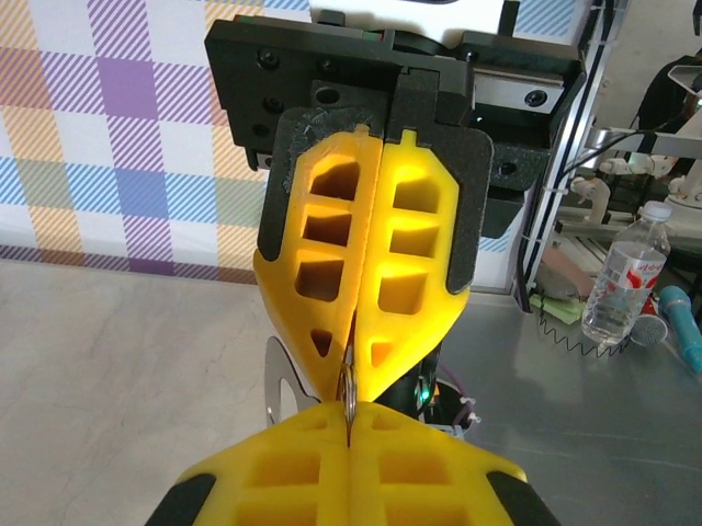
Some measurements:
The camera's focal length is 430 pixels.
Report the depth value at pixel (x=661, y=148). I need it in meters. 0.655m
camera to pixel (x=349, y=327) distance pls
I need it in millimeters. 96mm
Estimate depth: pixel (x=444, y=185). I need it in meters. 0.101m
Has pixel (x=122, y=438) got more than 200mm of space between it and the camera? yes
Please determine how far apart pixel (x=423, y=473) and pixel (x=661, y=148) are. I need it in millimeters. 781mm
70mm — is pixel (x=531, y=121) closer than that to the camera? no
